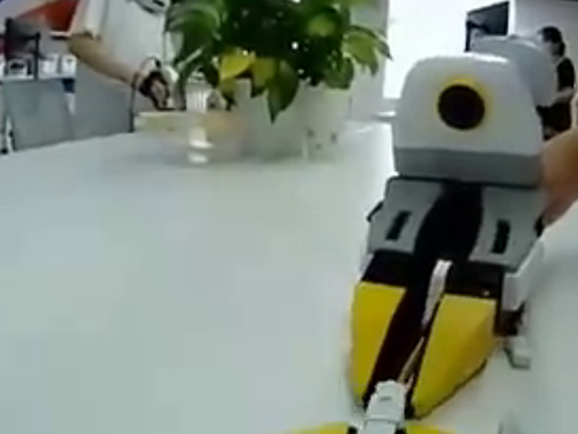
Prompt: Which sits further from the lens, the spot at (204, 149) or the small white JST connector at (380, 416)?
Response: That would be the spot at (204, 149).

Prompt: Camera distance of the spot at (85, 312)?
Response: Estimated at 21.5 centimetres.

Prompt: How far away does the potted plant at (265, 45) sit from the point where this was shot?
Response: It's roughly 64.2 centimetres from the lens.

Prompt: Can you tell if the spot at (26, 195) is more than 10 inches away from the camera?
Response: yep

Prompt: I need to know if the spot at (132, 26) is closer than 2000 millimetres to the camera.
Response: yep

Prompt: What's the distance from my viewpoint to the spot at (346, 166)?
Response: 66.8 centimetres, roughly.

